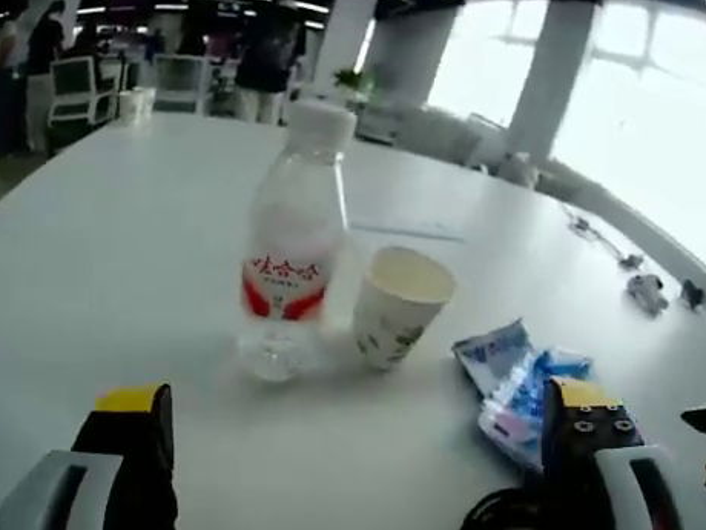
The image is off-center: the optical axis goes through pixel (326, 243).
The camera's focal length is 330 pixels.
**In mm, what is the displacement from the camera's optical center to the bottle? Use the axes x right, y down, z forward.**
-29, 2, 156

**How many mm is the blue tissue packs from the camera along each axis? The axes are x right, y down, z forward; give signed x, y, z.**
143, 115, 233

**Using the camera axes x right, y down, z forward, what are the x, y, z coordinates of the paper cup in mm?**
33, 36, 203

